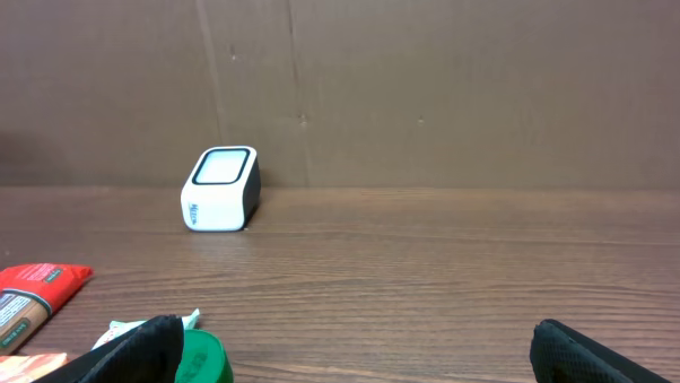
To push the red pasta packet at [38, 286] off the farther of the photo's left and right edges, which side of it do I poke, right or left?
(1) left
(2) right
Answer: 1
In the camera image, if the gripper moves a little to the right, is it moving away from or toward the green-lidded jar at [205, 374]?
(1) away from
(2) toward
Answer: 1
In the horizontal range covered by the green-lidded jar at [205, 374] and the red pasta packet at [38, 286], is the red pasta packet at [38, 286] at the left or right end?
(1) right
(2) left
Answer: 2
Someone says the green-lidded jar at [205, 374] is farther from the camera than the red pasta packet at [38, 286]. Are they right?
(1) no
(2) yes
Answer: 1
